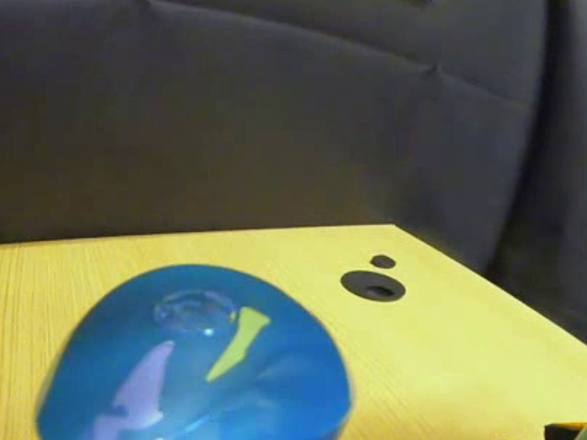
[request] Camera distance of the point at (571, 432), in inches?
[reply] 6.2 in, roughly.
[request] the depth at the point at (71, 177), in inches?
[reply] It's roughly 13.3 in from the lens.
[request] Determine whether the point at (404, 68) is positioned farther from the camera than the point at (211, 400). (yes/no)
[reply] yes
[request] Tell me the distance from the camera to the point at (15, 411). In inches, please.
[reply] Approximately 7.0 in.
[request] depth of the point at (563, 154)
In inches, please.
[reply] 23.4 in from the camera.
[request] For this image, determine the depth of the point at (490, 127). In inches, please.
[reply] 21.2 in.
